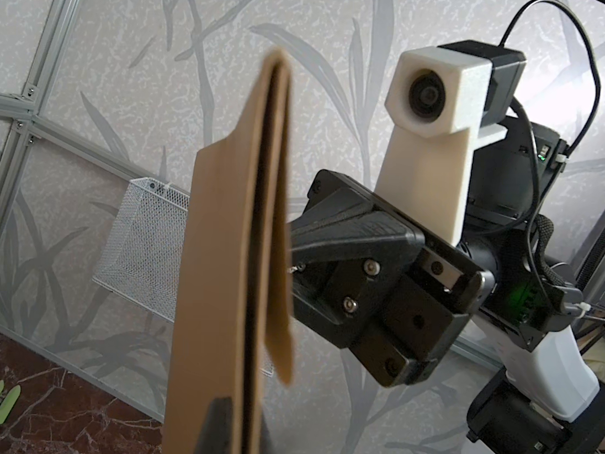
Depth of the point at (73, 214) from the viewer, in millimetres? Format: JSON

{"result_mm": 680}

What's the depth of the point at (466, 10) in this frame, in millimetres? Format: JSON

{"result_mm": 676}

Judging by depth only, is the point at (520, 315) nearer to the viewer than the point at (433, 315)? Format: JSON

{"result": false}

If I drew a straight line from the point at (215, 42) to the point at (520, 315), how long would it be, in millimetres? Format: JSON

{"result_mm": 605}

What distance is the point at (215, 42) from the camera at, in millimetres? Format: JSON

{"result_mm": 650}

